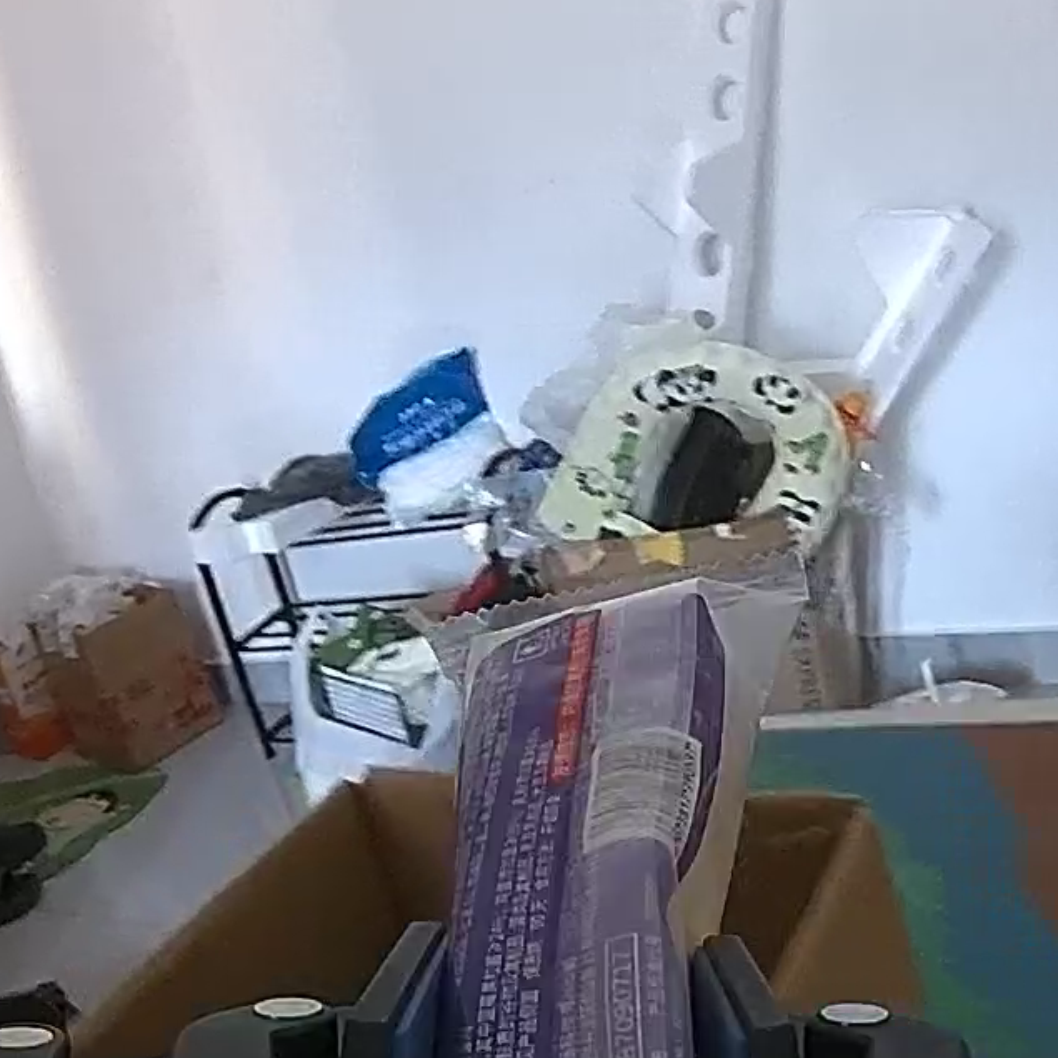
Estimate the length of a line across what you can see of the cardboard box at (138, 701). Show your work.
Physical span ≈ 31.5 cm
Endpoints: (105, 619), (161, 758)
Apparent span = √((161 - 105)² + (758 - 619)²) = 150 px
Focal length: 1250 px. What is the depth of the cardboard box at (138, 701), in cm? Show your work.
Depth = focal length · physical span / apparent span = 1250 · 31.5 / 150 = 262.5 cm
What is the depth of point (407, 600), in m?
2.18
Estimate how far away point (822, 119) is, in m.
1.72
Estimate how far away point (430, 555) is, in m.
2.13
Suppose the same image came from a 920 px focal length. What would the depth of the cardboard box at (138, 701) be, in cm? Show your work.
Depth = focal length · physical span / apparent span = 920 · 31.5 / 150 = 193.2 cm
